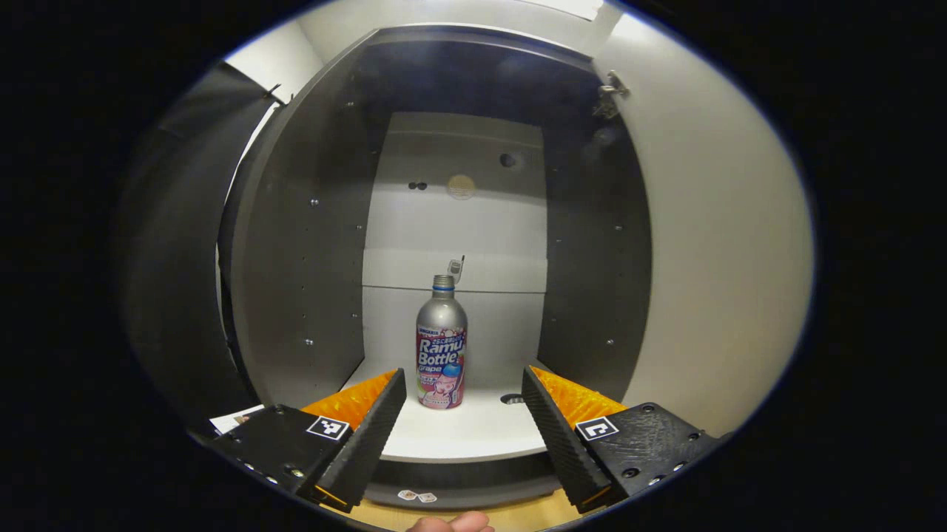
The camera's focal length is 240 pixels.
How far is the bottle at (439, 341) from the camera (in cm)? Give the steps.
True size ≈ 5.4 cm
Edge pixels: (416, 341), (465, 342)
Size in pixels = √((465 - 416)² + (342 - 341)²) = 49 px
Depth = focal length × true size / size in pixels = 240 × 5.4 / 49 = 26.4 cm
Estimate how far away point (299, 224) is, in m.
0.168
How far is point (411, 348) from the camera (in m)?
0.387
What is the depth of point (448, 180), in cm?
41.0
